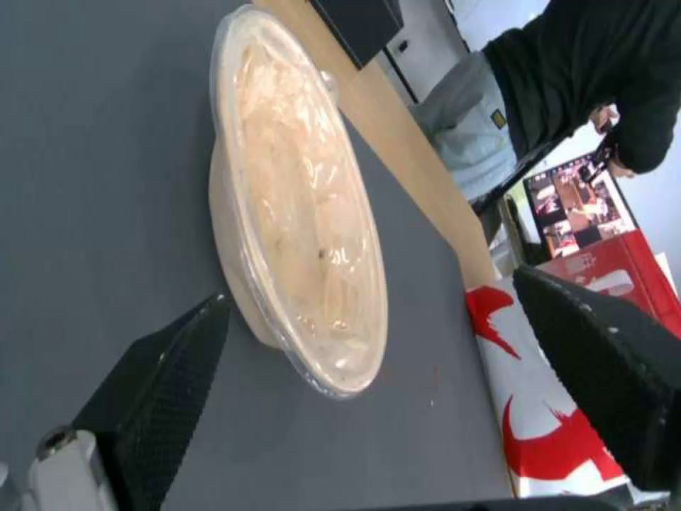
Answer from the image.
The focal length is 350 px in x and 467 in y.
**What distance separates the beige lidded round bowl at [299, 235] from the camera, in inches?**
About 10.6 in.

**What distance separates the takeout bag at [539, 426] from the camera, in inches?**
About 20.5 in.

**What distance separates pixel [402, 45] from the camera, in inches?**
About 109.7 in.

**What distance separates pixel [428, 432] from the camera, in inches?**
About 15.3 in.

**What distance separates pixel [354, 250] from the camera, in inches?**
About 10.9 in.

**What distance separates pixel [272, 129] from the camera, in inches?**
About 10.5 in.

